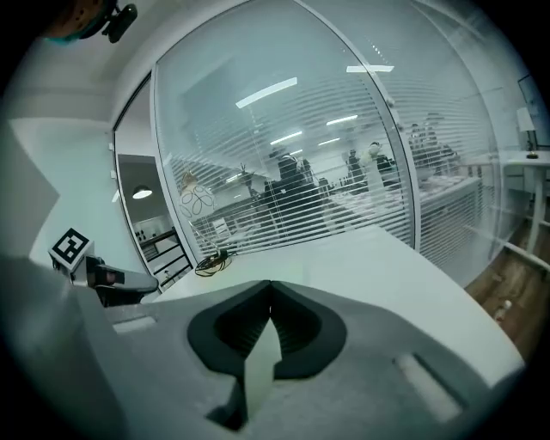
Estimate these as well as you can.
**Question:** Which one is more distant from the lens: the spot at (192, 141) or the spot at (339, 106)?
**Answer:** The spot at (192, 141).

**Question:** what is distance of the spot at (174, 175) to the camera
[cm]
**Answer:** Around 56.7cm.

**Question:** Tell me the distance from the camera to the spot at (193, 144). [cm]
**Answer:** Around 50.6cm.

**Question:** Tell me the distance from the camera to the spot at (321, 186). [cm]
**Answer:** Around 44.1cm.

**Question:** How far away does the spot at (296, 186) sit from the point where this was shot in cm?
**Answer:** Around 46.1cm.

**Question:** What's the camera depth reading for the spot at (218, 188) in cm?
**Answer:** Around 53.2cm.

